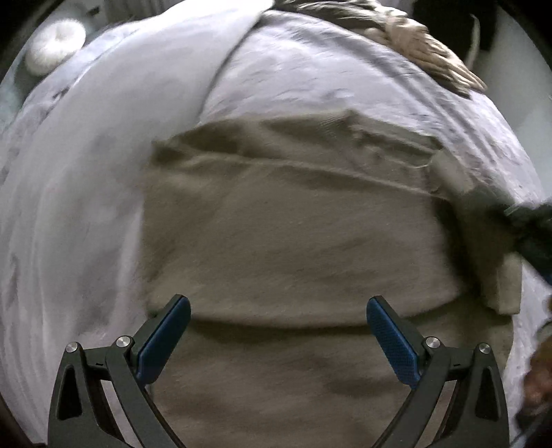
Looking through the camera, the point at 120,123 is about 16 cm away.
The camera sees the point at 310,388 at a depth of 12 cm.
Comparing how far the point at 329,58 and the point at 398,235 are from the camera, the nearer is the point at 398,235.
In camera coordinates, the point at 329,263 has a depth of 15 cm.
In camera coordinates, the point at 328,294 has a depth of 14 cm.
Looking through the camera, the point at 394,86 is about 22 cm away.
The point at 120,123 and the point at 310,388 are 30 cm apart.
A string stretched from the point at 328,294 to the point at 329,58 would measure 34 cm.
